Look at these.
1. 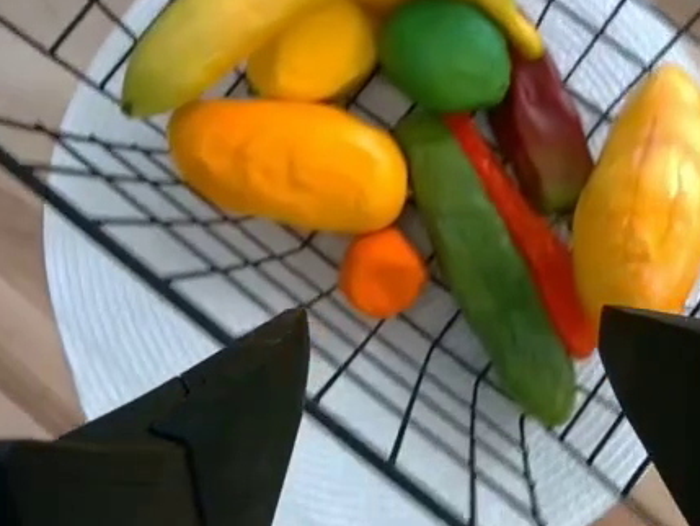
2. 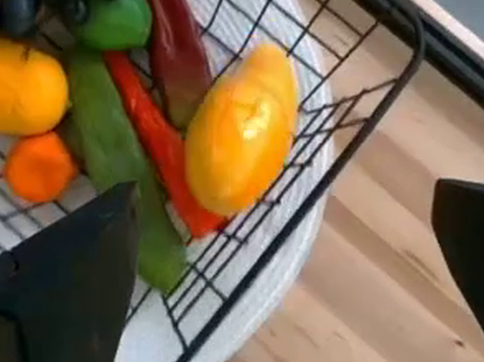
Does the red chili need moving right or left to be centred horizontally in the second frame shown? Right
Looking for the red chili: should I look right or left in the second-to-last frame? Right
